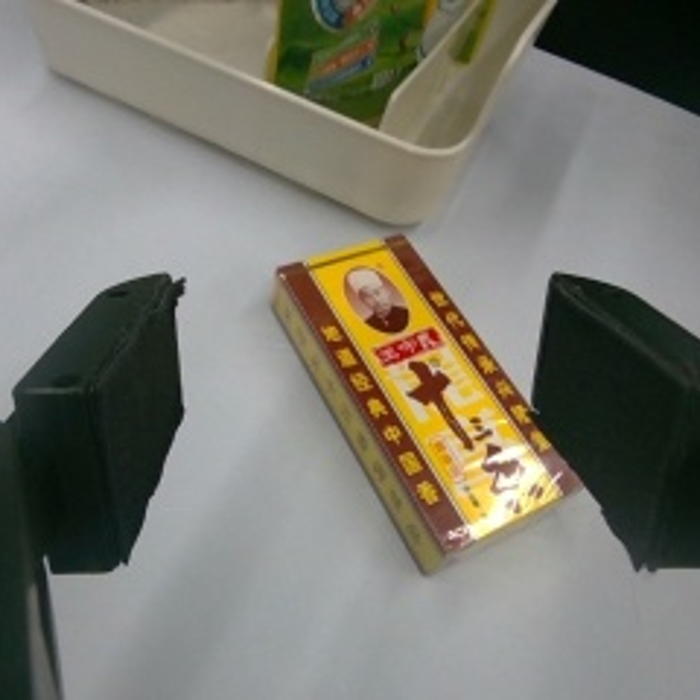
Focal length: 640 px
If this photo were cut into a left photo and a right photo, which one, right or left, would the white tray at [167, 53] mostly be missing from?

right

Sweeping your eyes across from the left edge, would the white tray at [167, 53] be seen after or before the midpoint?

before

